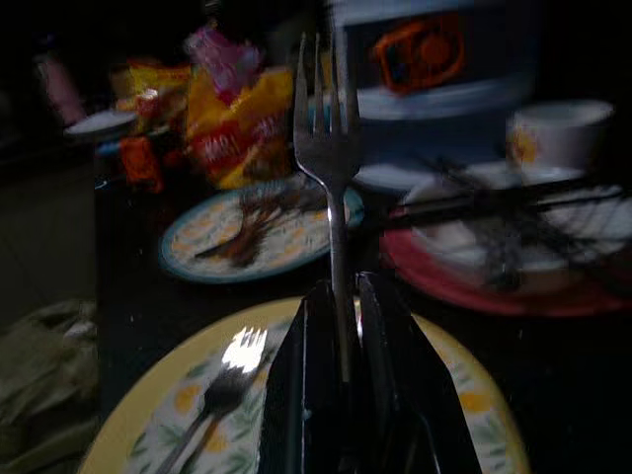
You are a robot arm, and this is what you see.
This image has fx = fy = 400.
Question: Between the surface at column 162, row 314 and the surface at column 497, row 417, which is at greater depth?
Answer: The surface at column 162, row 314

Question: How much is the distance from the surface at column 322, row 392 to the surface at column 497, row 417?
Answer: 17.3 cm

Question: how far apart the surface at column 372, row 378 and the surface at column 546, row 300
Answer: 21.7 cm

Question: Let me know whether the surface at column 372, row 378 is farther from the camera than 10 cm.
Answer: No

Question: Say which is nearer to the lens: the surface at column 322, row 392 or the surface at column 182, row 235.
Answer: The surface at column 322, row 392

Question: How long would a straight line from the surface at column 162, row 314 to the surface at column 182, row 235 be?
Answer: 11.2 cm

